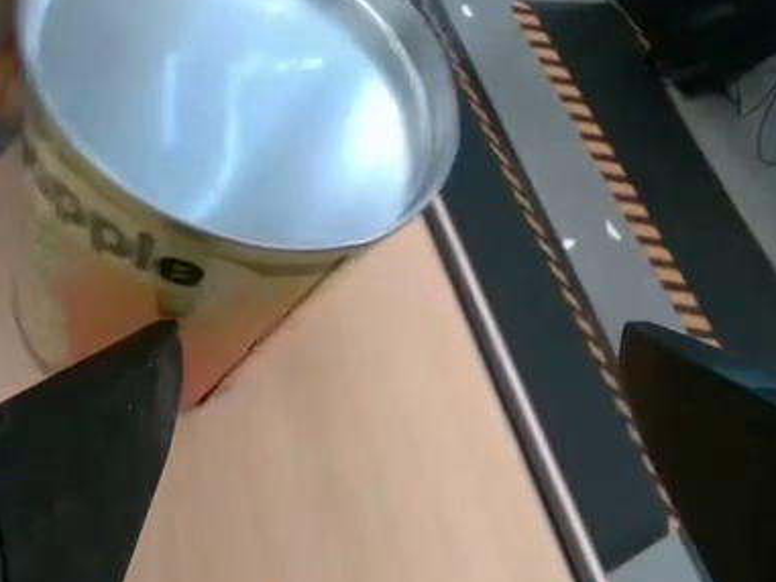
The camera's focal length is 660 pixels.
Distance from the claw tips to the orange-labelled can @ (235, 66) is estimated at 5.4 centimetres.
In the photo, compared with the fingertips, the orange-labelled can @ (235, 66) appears higher.
